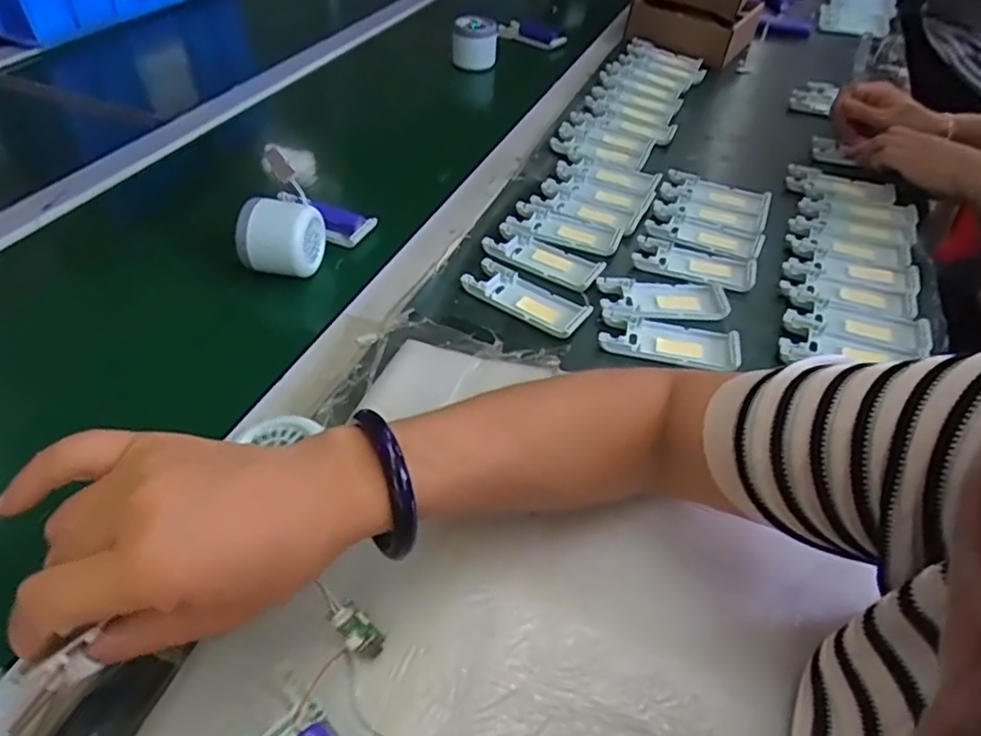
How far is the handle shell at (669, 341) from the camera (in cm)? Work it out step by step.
Endpoints: (599, 334), (741, 353)
Physical span ~ 11.1 cm
Apparent span = sqrt((741 - 599)**2 + (353 - 334)**2) = 143 px
Focal length ~ 640 px
Distance = focal length * physical span / apparent span = 640 * 11.1 / 143 = 49.7 cm
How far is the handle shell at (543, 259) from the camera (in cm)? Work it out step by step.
Endpoints: (483, 238), (595, 279)
Physical span ~ 10.5 cm
Apparent span = sqrt((595 - 483)**2 + (279 - 238)**2) = 119 px
Distance = focal length * physical span / apparent span = 640 * 10.5 / 119 = 56.5 cm
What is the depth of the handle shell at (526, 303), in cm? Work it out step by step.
Endpoints: (465, 273), (579, 326)
Physical span ~ 10.3 cm
Apparent span = sqrt((579 - 465)**2 + (326 - 273)**2) = 126 px
Distance = focal length * physical span / apparent span = 640 * 10.3 / 126 = 52.3 cm
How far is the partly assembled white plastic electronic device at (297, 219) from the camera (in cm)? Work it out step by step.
Endpoints: (265, 148), (374, 227)
Physical span ~ 11.2 cm
Apparent span = sqrt((374 - 265)**2 + (227 - 148)**2) = 135 px
Distance = focal length * physical span / apparent span = 640 * 11.2 / 135 = 53.1 cm
